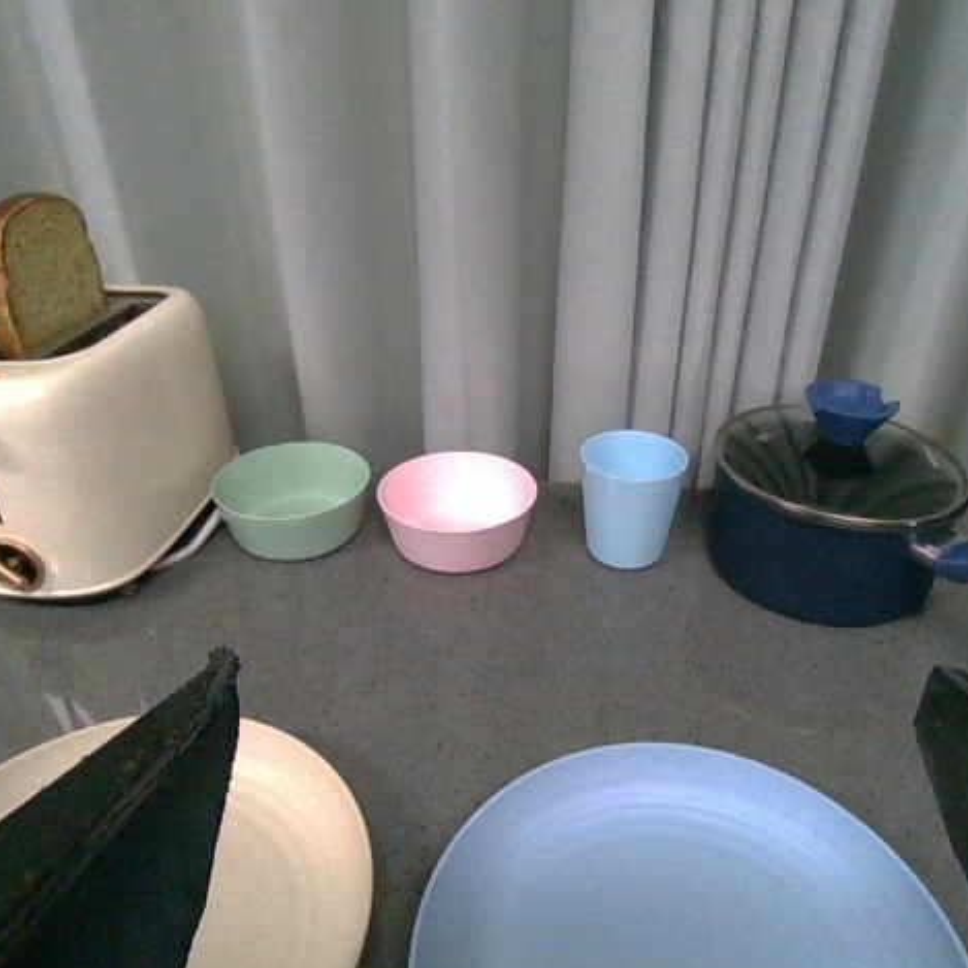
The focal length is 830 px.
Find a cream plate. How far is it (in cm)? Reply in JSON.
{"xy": [287, 847], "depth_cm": 38.7}
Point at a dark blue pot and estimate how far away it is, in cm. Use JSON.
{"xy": [830, 535], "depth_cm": 51.2}
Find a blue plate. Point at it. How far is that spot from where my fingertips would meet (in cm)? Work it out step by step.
Where the fingertips would meet: pixel (568, 689), depth ≈ 10.0 cm
Blue plate: pixel (690, 890), depth ≈ 37.6 cm
Forward = object depth − fingertip depth = 37.6 − 10.0 = 27.6 cm
Right of the fingertips ≈ 7.8 cm
Down from the fingertips ≈ 15.5 cm
Total distance = √(forward² + right² + down²) = √(27.6² + 7.8² + 15.5²) = 32.6 cm
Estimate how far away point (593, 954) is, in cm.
34.9
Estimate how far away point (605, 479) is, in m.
0.568
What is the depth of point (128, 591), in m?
0.573
